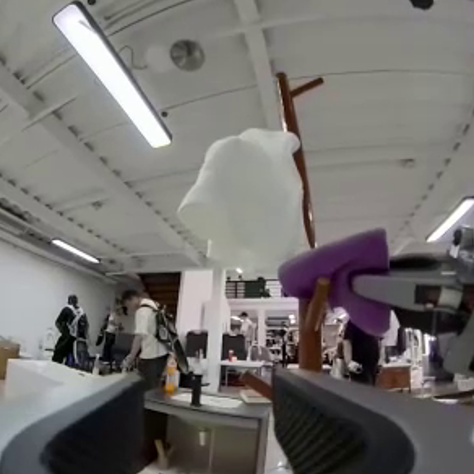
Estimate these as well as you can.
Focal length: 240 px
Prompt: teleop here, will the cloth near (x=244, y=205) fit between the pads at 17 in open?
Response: Yep

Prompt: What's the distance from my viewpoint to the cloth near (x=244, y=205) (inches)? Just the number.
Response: 13.3

